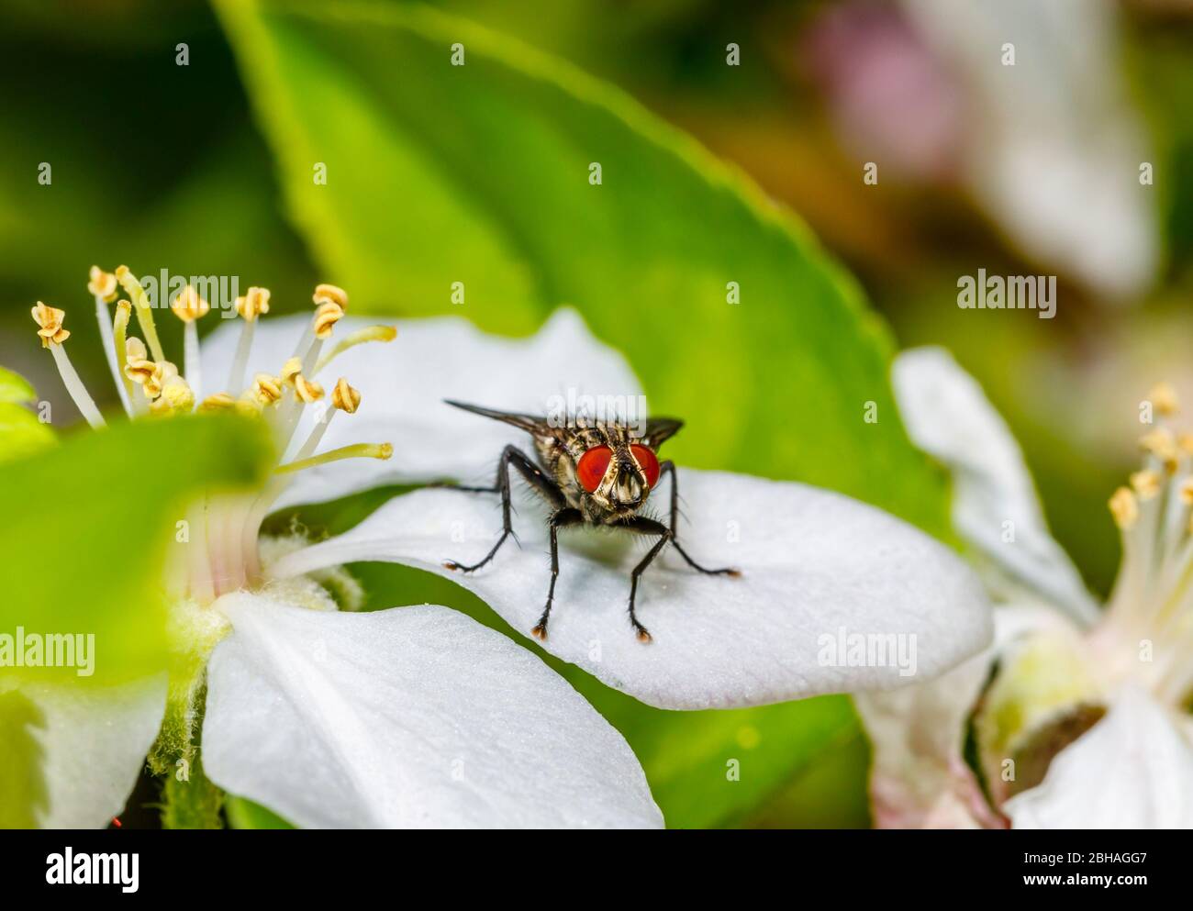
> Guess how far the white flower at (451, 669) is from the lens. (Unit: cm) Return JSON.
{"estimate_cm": 6.8}
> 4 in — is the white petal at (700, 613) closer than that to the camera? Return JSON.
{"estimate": true}
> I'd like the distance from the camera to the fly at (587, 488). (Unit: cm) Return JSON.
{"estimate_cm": 7.3}
